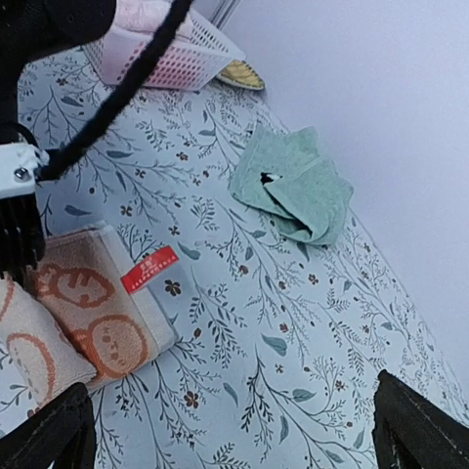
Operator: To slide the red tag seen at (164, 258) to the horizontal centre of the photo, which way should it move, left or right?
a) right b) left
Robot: a
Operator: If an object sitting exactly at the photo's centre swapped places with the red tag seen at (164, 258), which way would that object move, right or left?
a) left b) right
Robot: a
